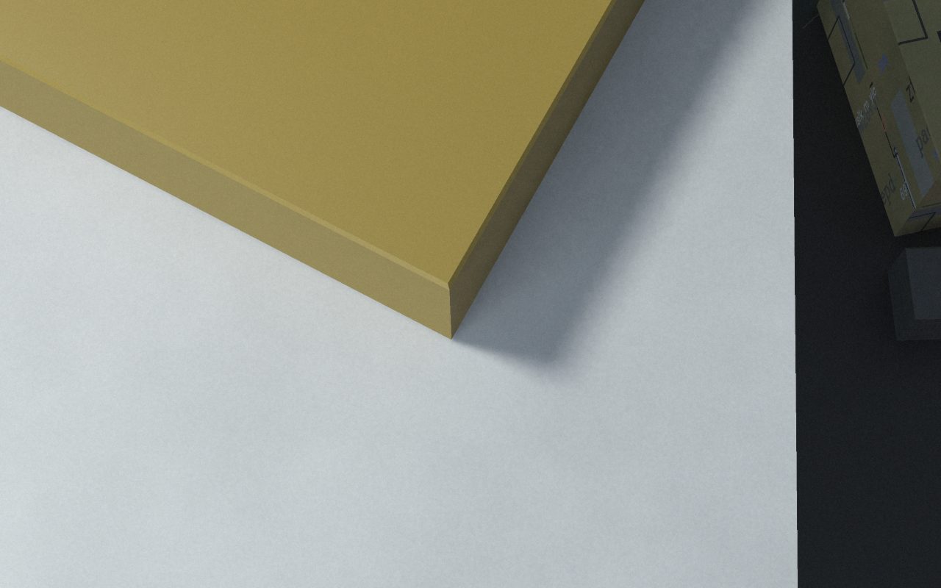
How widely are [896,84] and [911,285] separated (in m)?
0.09

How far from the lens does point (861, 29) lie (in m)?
0.73

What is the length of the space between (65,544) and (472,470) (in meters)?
0.08

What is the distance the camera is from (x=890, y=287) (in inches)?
28.93

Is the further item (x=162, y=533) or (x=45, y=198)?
(x=45, y=198)

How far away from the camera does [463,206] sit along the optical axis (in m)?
0.29

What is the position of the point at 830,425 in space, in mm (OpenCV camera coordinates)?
(167, 61, 716)

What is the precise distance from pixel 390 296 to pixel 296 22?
0.188 feet

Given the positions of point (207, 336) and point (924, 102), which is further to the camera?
point (924, 102)

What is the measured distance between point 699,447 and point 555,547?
36mm

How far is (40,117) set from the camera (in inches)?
12.78

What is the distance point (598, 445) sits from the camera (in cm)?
31.0

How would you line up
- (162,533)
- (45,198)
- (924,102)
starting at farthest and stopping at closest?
1. (924,102)
2. (45,198)
3. (162,533)

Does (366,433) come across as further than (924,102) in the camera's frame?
No

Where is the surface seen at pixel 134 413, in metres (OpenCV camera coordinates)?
(-0.068, 0.024, 0.312)

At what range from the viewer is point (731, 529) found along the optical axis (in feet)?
1.00

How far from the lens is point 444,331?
12.32 inches

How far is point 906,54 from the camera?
2.253 ft

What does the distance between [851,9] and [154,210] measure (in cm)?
49.5

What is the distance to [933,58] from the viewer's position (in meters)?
0.69

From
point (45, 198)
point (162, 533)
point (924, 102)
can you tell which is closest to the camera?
point (162, 533)

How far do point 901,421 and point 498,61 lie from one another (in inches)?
18.54

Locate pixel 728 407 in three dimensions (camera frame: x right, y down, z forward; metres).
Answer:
(0.052, 0.023, 0.312)
